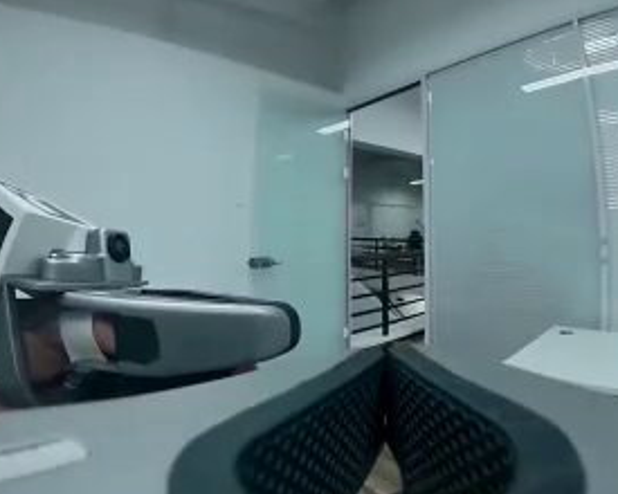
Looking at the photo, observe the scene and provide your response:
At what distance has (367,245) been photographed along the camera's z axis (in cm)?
358.5

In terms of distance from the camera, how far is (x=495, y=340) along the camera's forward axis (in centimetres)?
212.3

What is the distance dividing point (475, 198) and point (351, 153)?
1.488 metres

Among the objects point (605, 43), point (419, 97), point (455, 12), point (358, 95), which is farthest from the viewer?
point (358, 95)

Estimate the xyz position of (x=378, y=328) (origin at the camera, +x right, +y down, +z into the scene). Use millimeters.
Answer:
(866, 1077, 4365)

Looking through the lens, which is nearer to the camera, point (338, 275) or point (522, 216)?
point (522, 216)

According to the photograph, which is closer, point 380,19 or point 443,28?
point 443,28

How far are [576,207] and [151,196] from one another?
2892mm

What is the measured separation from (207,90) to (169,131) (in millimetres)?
454

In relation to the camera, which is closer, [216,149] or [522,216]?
[522,216]

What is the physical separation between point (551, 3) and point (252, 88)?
243.0 cm

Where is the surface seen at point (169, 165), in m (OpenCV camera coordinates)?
(-1.080, -0.592, 2.574)

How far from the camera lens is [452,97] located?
2.212 m

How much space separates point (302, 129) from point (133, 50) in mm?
1557

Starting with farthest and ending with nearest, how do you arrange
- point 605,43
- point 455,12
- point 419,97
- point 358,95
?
point 358,95 → point 419,97 → point 455,12 → point 605,43

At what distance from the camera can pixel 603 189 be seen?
1.422 meters

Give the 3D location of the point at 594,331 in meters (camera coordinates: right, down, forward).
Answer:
(1.577, 0.560, 1.518)

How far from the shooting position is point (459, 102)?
2167mm

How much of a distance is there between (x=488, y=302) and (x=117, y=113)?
298.7 cm

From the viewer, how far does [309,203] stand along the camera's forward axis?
3161mm

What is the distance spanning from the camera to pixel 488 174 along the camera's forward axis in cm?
204.6

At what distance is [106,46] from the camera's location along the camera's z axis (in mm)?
2215

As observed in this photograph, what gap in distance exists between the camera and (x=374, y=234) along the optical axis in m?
3.581
